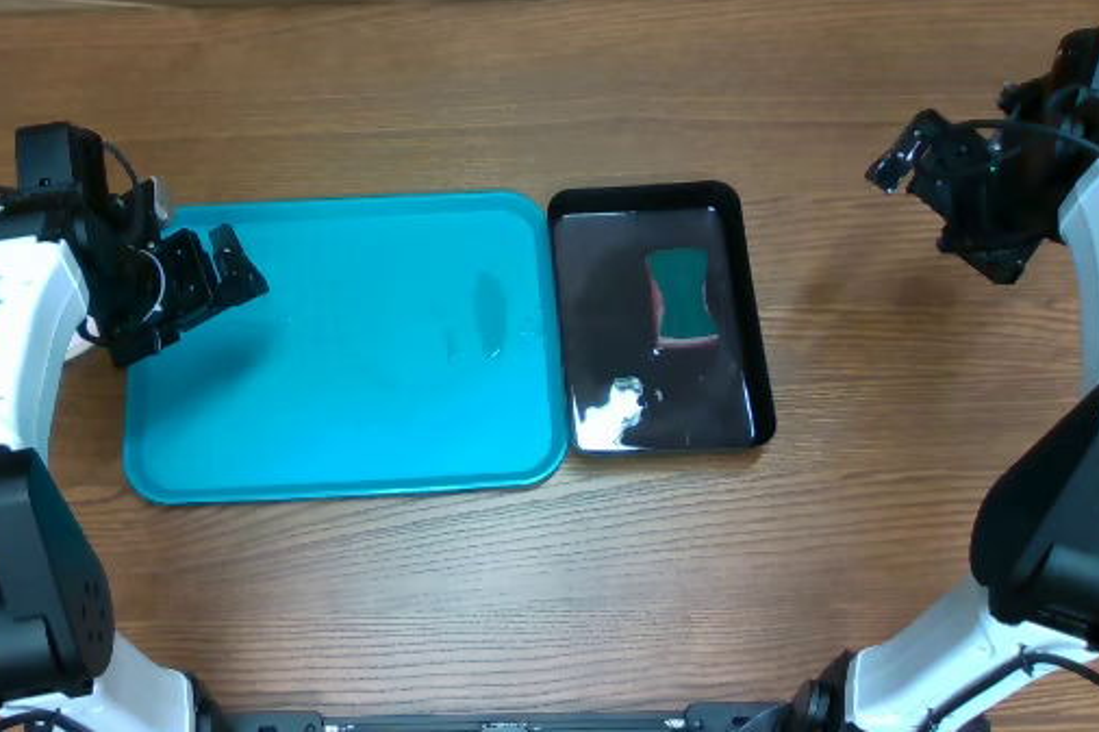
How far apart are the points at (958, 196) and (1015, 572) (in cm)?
35.4
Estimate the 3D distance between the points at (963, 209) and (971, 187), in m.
0.019
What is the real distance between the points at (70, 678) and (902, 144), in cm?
68.0
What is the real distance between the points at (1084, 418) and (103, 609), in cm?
48.3
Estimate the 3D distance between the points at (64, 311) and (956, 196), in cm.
63.2
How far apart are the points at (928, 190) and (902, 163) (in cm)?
3.1
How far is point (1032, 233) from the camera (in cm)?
75.1
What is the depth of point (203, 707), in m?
0.707
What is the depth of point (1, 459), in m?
0.449
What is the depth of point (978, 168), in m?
0.722
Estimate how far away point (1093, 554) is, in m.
0.470
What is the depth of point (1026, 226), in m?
0.693
